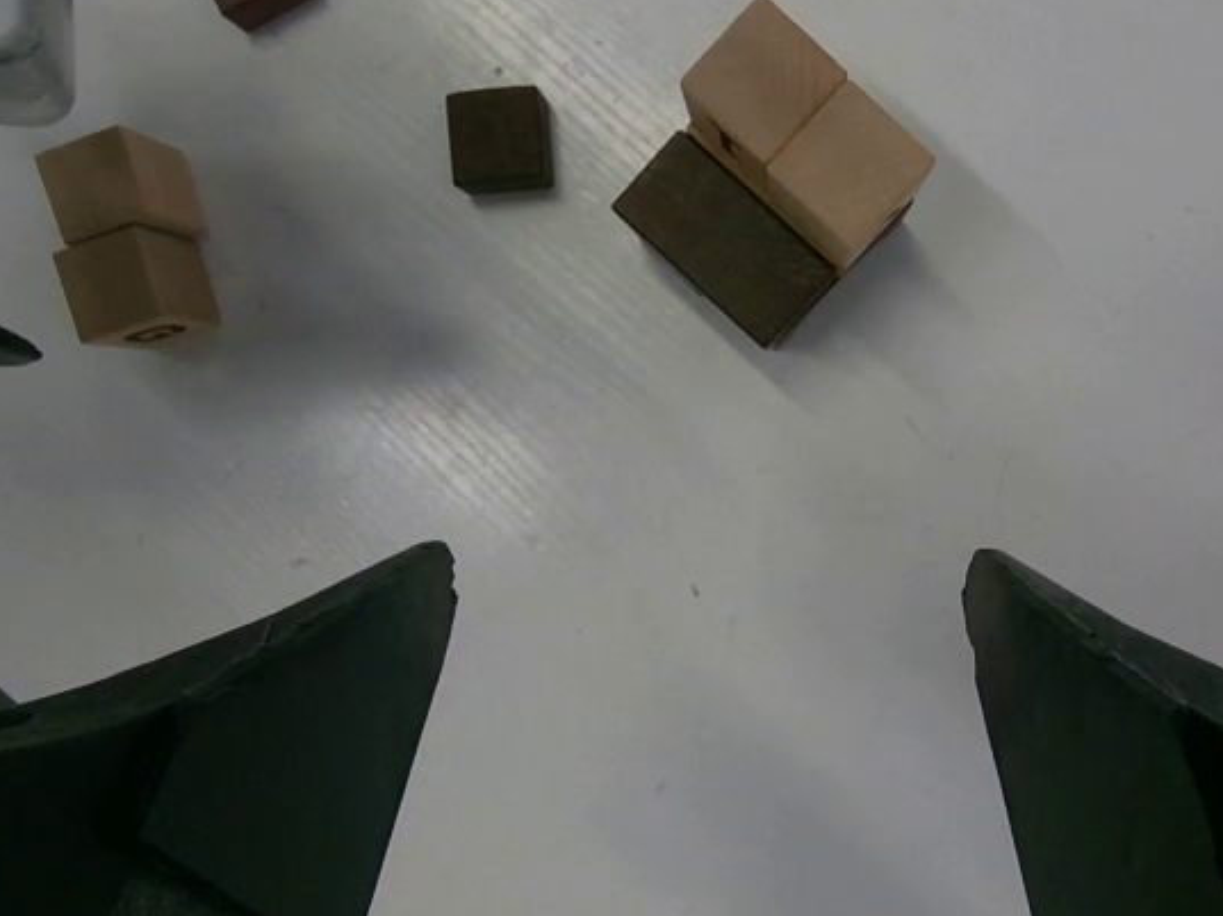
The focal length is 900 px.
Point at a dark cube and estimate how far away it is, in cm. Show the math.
Pixel: (497, 140)
Endpoints: (495, 87), (506, 191)
Apparent size = √((506 − 495)² + (191 − 87)²) = 105 px
Actual size ≈ 3.2 cm
Depth = focal length × actual size ÷ apparent size = 900 × 3.2 ÷ 105 = 27.4 cm
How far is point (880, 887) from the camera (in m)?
0.301
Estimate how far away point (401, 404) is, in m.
0.302
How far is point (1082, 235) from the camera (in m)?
0.287
